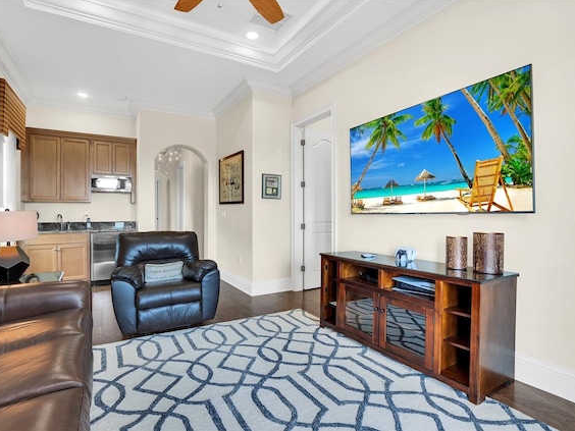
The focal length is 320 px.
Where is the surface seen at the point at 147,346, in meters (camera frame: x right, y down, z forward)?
(-1.15, 1.08, 2.67)

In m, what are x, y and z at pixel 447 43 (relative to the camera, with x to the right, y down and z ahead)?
(1.27, -1.37, 2.56)

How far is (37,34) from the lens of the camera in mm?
3203

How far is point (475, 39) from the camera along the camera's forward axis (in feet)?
7.77

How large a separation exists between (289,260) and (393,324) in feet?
7.90

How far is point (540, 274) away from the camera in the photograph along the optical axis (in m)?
2.04

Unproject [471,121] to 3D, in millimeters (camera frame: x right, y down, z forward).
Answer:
(1336, -681, 2342)

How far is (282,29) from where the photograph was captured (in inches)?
135

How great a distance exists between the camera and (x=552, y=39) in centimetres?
197

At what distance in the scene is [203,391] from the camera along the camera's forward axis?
2002 mm

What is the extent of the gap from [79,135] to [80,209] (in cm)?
124

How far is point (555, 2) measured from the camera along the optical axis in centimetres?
195

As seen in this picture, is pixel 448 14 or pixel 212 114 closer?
pixel 448 14

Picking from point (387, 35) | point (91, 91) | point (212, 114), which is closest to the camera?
point (387, 35)

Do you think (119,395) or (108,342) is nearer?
(119,395)

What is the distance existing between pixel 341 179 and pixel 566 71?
6.92 feet

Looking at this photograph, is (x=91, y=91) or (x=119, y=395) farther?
(x=91, y=91)

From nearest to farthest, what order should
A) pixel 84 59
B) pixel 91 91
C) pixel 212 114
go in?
pixel 84 59 < pixel 91 91 < pixel 212 114

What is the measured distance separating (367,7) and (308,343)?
292cm

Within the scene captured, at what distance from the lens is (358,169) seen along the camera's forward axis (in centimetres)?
340

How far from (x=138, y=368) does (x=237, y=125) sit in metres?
3.62

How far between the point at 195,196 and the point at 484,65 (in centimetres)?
555

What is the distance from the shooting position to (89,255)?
16.5ft
